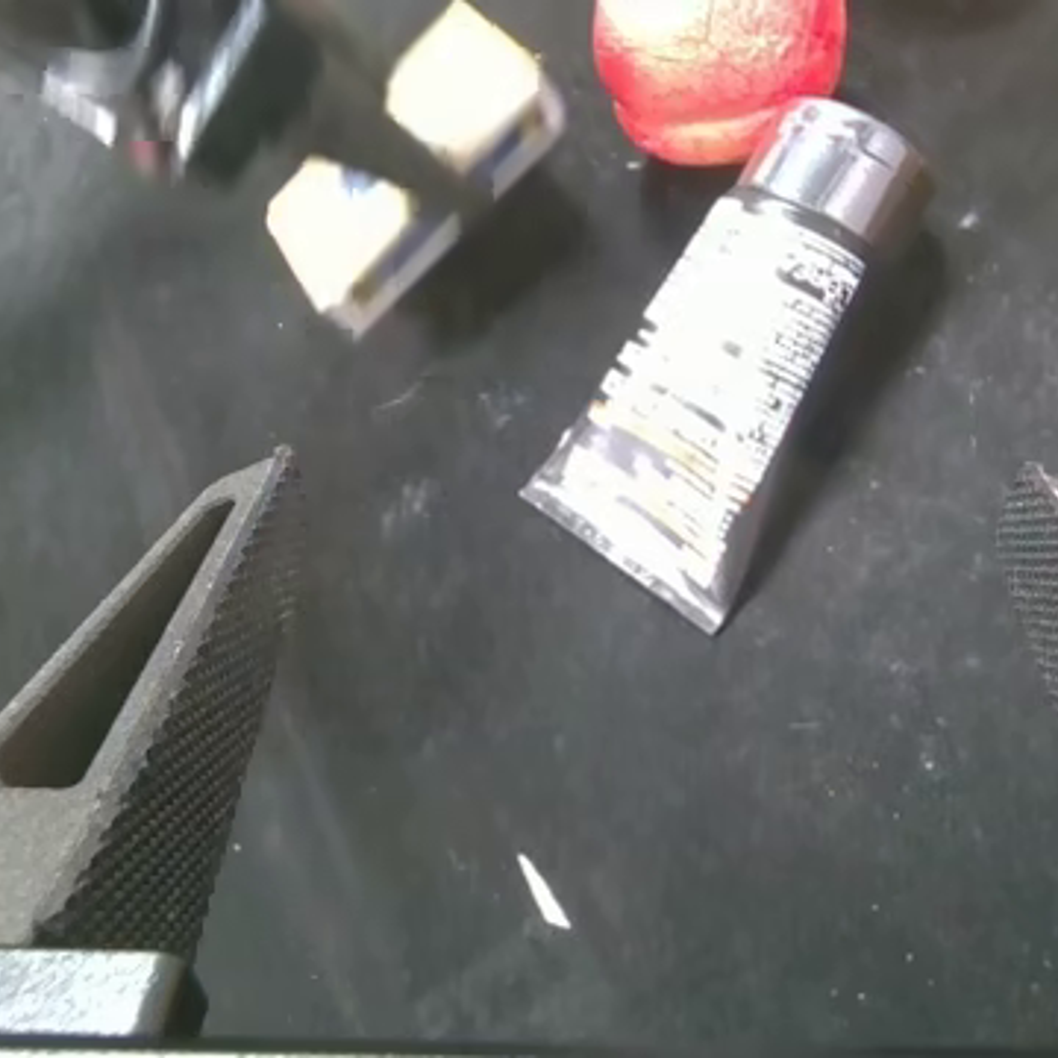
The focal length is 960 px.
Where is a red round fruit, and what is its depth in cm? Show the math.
Position in the image: (709, 63)
Endpoints: (606, 82), (836, 82)
Apparent span = 836 - 606 = 230 px
Actual span ~ 6.5 cm
Distance from the camera = focal length * actual span / apparent span = 960 * 6.5 / 230 = 27.1 cm
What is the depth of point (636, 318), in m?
0.297
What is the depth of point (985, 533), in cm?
22.5
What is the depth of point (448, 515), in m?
0.302
